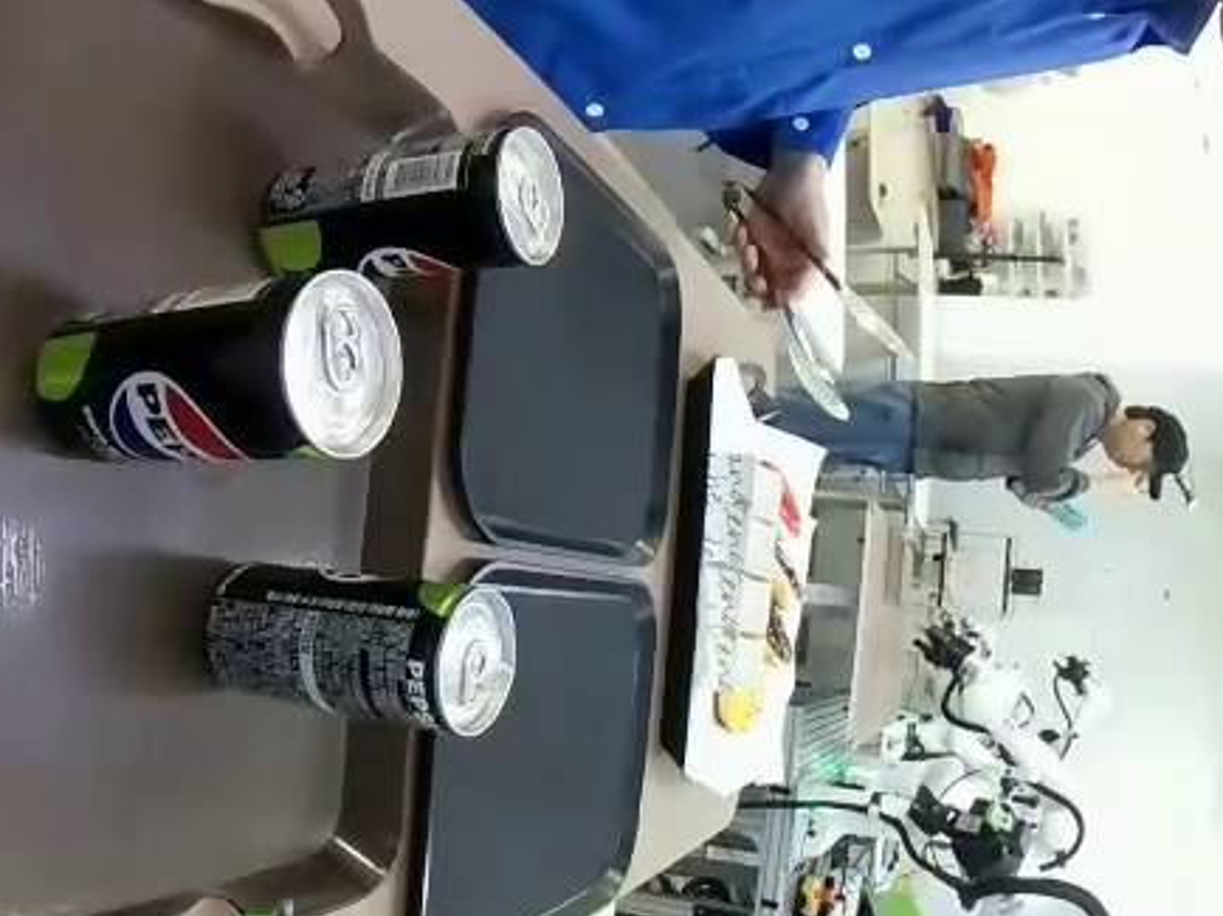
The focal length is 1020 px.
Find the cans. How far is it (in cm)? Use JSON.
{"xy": [362, 649], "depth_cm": 34.1}
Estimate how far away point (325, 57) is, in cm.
40.8
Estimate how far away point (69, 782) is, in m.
0.334
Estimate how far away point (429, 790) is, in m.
0.544
